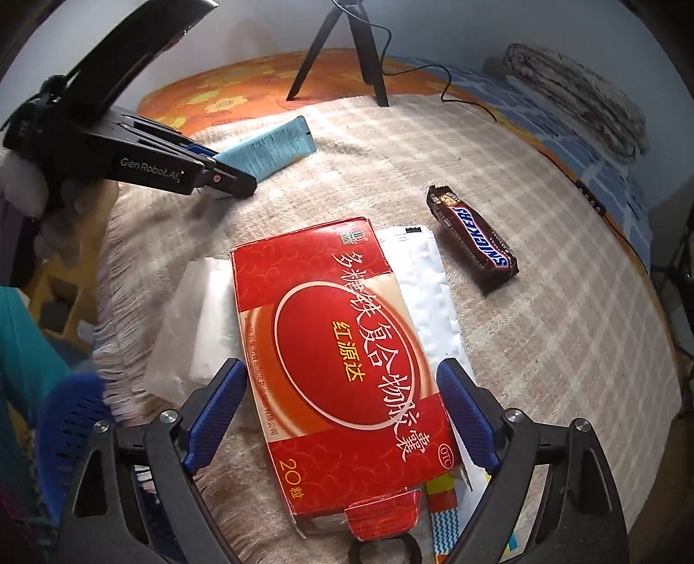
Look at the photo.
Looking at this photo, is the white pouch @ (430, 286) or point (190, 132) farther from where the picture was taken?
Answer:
point (190, 132)
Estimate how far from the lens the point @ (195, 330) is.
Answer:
13.3 centimetres
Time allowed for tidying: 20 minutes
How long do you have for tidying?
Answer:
I have 20 minutes for tidying.
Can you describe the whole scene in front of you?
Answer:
I'm looking at a cream plaid cloth with a fringed edge, where a red box with Chinese writing lies near my jaws on top of some white packets. A chocolate bar and a light blue tube lie farther back, with another black gripper by the tube. Behind them are a black tripod's legs, patterned bedding and a folded patterned blanket.
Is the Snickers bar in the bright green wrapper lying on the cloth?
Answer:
Yes, but its wrapper is brown.
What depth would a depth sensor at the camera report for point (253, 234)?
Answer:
16.5 centimetres
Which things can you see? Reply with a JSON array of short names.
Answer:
["red box", "Snickers bar", "light blue tube", "white packets", "black gripper", "black tripod", "cream plaid cloth", "folded blanket", "blue basket", "black cable"]
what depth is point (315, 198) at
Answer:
18.3 centimetres
